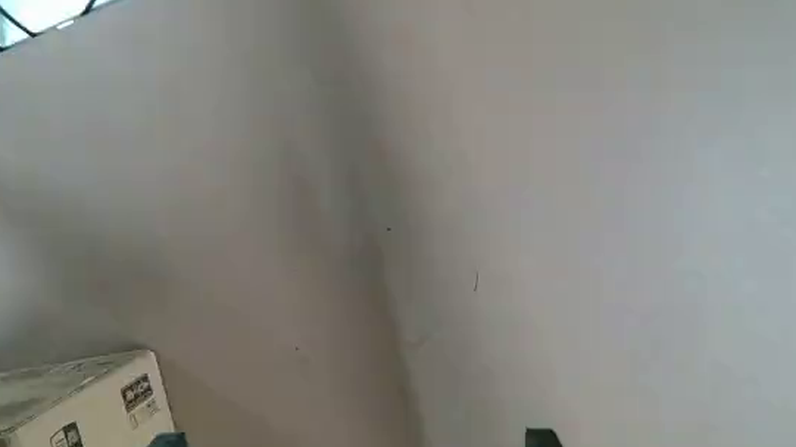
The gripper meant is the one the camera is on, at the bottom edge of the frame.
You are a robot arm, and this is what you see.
The side of the gripper that the box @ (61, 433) is on is the left.
The fingertips would draw even with the box after a forward move of 0.273 m.
